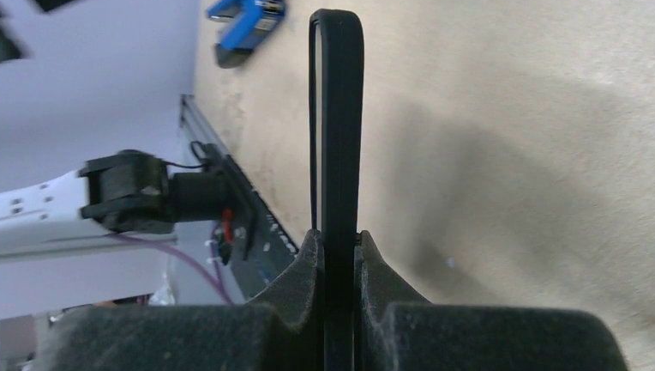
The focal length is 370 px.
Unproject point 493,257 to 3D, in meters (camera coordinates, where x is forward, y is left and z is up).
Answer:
(0.173, -0.080, -0.034)

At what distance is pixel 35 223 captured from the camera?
38.8 cm

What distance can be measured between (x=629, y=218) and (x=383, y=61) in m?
0.159

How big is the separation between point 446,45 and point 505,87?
0.044m

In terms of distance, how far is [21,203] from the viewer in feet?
1.283

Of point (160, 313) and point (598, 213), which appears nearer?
point (160, 313)

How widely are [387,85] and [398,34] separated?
0.030 metres

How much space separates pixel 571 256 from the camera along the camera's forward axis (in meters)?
0.143

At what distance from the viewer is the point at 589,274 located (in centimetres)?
13.8

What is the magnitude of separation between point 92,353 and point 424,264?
197 millimetres

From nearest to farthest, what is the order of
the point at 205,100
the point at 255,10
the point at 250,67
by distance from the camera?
the point at 255,10 < the point at 250,67 < the point at 205,100

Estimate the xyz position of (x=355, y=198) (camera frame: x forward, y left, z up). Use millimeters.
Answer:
(117, -9, -4)

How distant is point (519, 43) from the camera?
16.0 centimetres

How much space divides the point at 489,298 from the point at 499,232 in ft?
0.110

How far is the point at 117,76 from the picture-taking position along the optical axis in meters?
0.628

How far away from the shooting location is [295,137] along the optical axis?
1.118ft

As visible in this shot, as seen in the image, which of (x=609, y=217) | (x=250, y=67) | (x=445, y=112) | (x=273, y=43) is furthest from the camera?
(x=250, y=67)

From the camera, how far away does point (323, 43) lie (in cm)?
10.3

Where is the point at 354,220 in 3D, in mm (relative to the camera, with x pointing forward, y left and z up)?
(119, -9, -11)

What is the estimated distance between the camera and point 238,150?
47.3cm

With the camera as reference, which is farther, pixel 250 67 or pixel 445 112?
pixel 250 67

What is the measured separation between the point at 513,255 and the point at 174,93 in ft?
2.169

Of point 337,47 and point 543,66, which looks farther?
point 543,66
